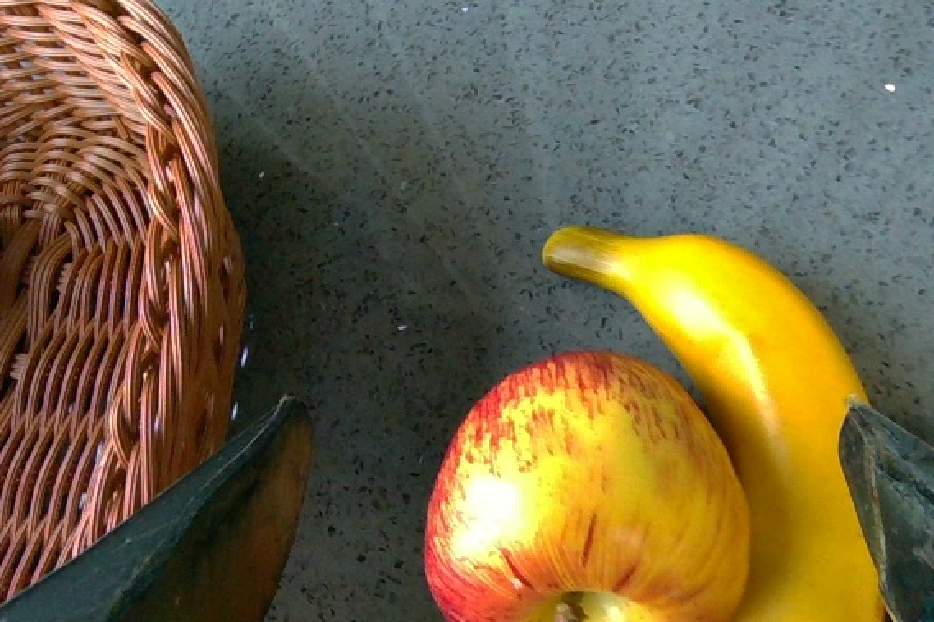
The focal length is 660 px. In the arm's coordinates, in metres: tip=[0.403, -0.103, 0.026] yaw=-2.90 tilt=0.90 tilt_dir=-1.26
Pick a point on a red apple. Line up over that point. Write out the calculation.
Red apple: at (586, 530)
Spot straight below the gripper: (565, 445)
Gap right in the picture ≈ 0.003 m
Gap up in the picture ≈ -0.015 m
Picture right, in the arm's axes = (cos(yaw), sin(yaw)) = (cos(-2.90), sin(-2.90)) = (-0.971, -0.239)
Picture up, in the arm's axes = (-sin(yaw), cos(yaw)) = (0.239, -0.971)
Move = gap right × picture right + gap up × picture up = 0.003 × (-0.971, -0.239) + (-0.015) × (0.239, -0.971) = (-0.006, 0.014) m
Goal = tip + move = (0.403, -0.103) + (-0.006, 0.014) = (0.397, -0.089) m
Length of the move = √((-0.006)² + 0.014²) = 0.015 m
Lined up already (within 0.02 m)? 0.015 < 0.02, so yes
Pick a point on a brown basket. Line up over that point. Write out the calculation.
Brown basket: at (115, 292)
Spot straight below the gripper: (565, 445)
Gap right in the picture ≈ -0.150 m
Gap up in the picture ≈ 0.056 m
Picture right, in the arm's axes = (cos(yaw), sin(yaw)) = (cos(-2.90), sin(-2.90)) = (-0.971, -0.239)
Picture up, in the arm's axes = (-sin(yaw), cos(yaw)) = (0.239, -0.971)
Move = gap right × picture right + gap up × picture up = -0.150 × (-0.971, -0.239) + 0.056 × (0.239, -0.971) = (0.159, -0.019) m
Goal = tip + move = (0.403, -0.103) + (0.159, -0.019) = (0.562, -0.122) m
Length of the move = √(0.159² + (-0.019)²) = 0.160 m
Lined up already (within 0.02 m)? 0.160 ≥ 0.02, so no
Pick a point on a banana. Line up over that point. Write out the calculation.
Banana: at (772, 373)
Spot straight below the gripper: (565, 445)
Gap right in the picture ≈ 0.053 m
Gap up in the picture ≈ 0.023 m
Picture right, in the arm's axes = (cos(yaw), sin(yaw)) = (cos(-2.90), sin(-2.90)) = (-0.971, -0.239)
Picture up, in the arm's axes = (-sin(yaw), cos(yaw)) = (0.239, -0.971)
Move = gap right × picture right + gap up × picture up = 0.053 × (-0.971, -0.239) + 0.023 × (0.239, -0.971) = (-0.046, -0.035) m
Goal = tip + move = (0.403, -0.103) + (-0.046, -0.035) = (0.357, -0.138) m
Length of the move = √((-0.046)² + (-0.035)²) = 0.058 m
Lined up already (within 0.02 m)? 0.058 ≥ 0.02, so no
